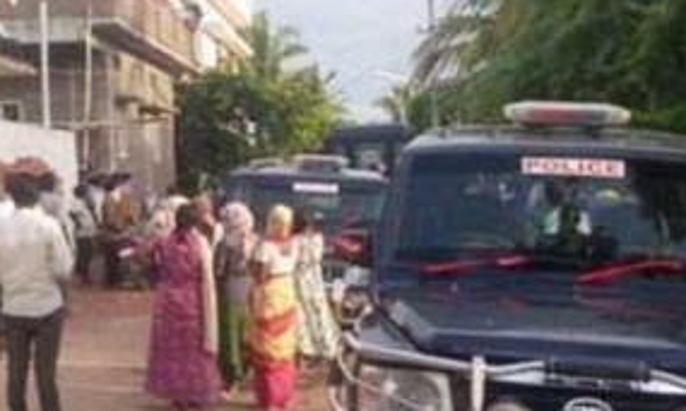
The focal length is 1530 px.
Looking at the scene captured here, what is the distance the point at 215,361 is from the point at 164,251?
0.95m

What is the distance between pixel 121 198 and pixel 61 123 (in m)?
6.75

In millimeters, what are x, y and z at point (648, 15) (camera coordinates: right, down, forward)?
(3118, -1944, 15771)

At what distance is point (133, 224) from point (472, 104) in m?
7.57

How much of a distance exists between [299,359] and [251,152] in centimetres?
2486

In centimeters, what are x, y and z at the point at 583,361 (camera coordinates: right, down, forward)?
(90, 58, 576)

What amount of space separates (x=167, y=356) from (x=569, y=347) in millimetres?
5911

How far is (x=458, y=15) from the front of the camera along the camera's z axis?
30191 mm

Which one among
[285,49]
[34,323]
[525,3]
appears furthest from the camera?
[285,49]

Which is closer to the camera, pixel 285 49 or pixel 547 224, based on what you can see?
pixel 547 224

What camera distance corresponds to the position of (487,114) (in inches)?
762

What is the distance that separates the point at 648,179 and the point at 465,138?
925 mm

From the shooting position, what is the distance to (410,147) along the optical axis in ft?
24.8

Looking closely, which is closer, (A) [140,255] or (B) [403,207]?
(B) [403,207]

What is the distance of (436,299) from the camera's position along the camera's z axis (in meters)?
6.65

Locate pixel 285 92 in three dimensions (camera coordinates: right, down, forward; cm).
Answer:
(-145, -284, 3824)

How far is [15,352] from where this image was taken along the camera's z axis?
9486 mm

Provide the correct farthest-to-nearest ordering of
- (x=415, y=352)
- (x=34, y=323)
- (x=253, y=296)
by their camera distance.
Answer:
(x=253, y=296)
(x=34, y=323)
(x=415, y=352)

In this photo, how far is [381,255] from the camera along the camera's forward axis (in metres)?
7.21

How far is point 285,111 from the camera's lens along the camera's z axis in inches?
1475

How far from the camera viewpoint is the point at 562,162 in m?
7.27

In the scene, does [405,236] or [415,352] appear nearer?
[415,352]

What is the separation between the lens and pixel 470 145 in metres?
7.40
